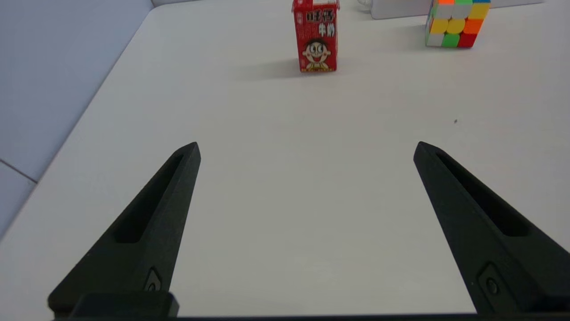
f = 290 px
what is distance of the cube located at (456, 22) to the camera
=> 348 mm.
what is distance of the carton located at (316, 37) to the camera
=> 339 mm.
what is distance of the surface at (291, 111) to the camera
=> 343 mm.
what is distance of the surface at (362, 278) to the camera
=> 224 mm.
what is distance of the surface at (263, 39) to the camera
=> 441 mm.
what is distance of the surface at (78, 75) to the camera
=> 389 mm.
